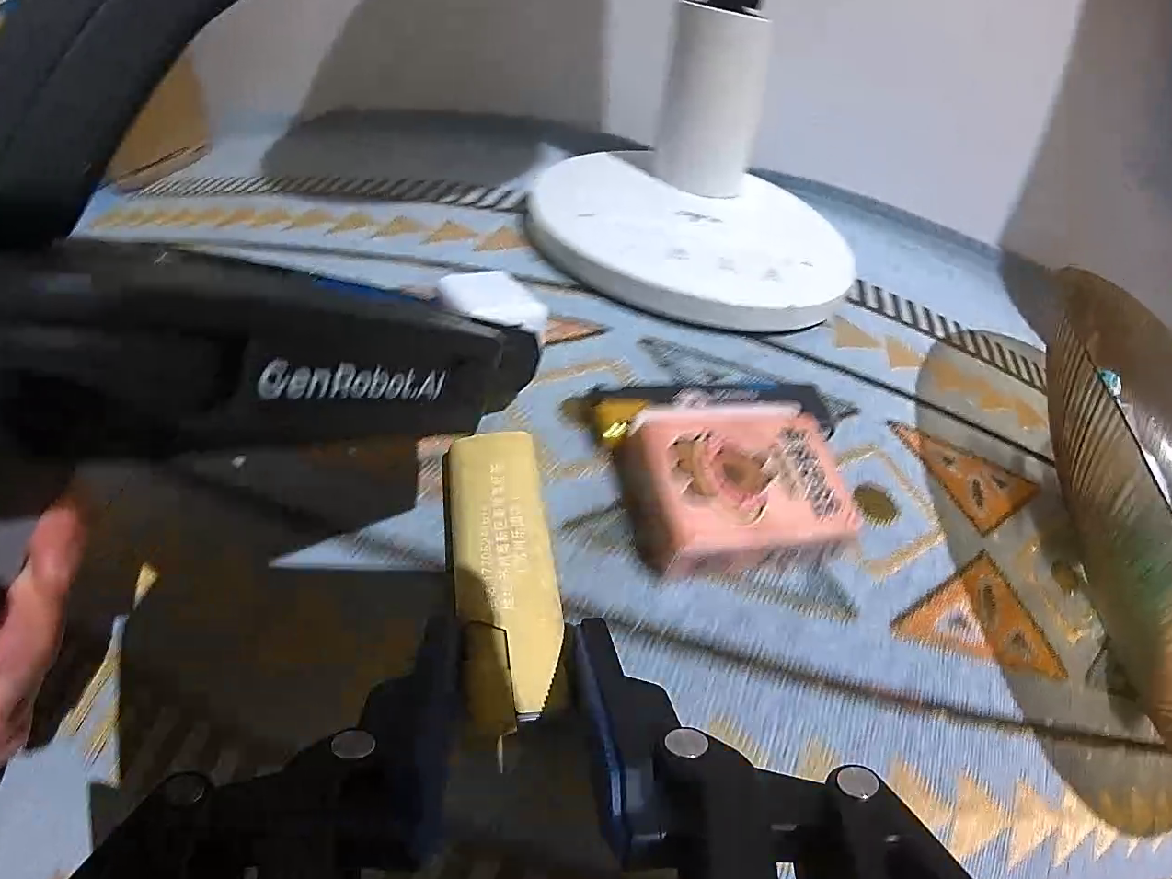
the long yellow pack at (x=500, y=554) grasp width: 2.3 centimeters.
